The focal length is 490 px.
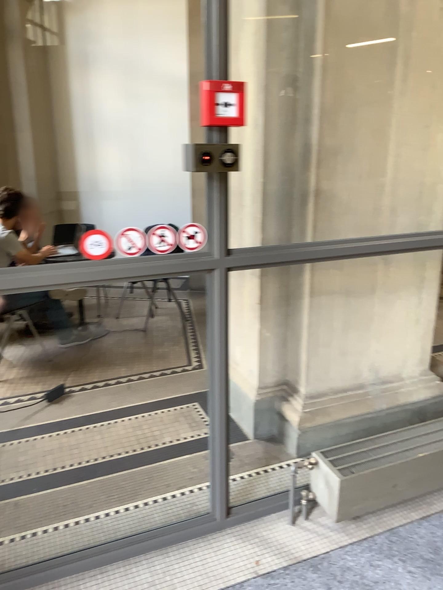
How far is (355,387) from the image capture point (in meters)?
2.72

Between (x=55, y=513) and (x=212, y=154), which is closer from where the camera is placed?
(x=212, y=154)

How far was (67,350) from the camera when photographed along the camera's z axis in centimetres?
391

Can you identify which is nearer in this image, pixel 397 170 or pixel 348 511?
pixel 348 511

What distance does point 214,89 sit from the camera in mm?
1548

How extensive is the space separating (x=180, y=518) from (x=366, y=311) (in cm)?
139

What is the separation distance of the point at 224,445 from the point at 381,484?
675mm

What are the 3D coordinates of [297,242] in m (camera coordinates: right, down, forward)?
(0.37, -0.25, 2.42)

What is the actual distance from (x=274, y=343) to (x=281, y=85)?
1284 millimetres

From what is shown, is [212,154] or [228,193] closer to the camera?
[212,154]

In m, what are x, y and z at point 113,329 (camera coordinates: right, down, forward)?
(-0.96, 0.32, 4.30)

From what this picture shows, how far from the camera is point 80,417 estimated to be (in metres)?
2.95

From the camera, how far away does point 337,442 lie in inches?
101

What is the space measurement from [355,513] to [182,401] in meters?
1.34

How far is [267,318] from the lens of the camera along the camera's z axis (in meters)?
2.61

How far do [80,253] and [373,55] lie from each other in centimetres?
162

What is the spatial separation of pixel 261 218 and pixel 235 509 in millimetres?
1356

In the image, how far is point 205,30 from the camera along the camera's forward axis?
1577 mm

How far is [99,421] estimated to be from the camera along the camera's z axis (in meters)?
2.90

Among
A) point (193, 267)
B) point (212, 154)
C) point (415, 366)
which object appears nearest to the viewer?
point (212, 154)

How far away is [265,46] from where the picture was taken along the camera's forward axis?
7.34 feet

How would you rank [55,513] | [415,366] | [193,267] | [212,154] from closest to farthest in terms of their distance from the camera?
[212,154] → [193,267] → [55,513] → [415,366]

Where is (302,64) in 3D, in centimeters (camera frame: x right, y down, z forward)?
(36, -104, 223)
